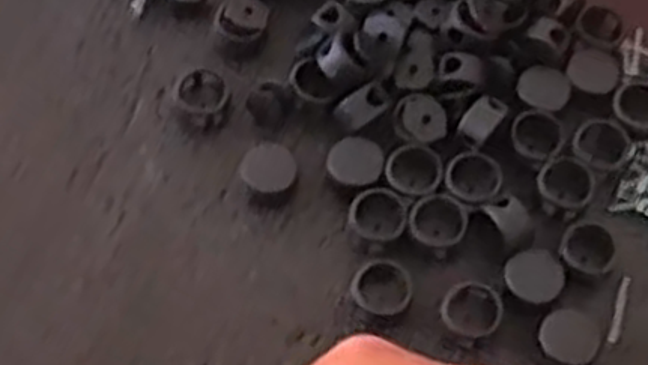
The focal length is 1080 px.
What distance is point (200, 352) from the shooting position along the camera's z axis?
30.5cm

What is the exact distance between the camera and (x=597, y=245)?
316mm

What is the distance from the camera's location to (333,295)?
12.43 inches

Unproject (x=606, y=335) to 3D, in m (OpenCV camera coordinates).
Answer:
(0.080, 0.043, 0.308)

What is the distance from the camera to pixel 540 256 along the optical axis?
1.025 feet

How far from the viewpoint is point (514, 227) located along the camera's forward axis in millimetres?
309

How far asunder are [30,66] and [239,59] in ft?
0.219

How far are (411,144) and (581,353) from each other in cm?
7.7

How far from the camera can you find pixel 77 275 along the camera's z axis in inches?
12.34

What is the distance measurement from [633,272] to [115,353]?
15.1 cm

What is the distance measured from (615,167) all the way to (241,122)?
0.378ft

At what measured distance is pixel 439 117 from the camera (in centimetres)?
32.6

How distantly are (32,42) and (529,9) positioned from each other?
16.0 centimetres

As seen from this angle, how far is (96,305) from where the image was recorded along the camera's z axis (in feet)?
1.015

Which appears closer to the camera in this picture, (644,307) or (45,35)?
(644,307)

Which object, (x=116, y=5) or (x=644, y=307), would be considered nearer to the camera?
(x=644, y=307)

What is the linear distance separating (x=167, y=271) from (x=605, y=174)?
0.439 ft

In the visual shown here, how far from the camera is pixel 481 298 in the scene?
31.2 centimetres

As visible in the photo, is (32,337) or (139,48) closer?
(32,337)

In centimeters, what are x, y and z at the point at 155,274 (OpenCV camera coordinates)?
(-4.9, 2.7, 31.5)

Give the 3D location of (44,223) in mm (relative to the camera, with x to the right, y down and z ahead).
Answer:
(-83, 12, 321)
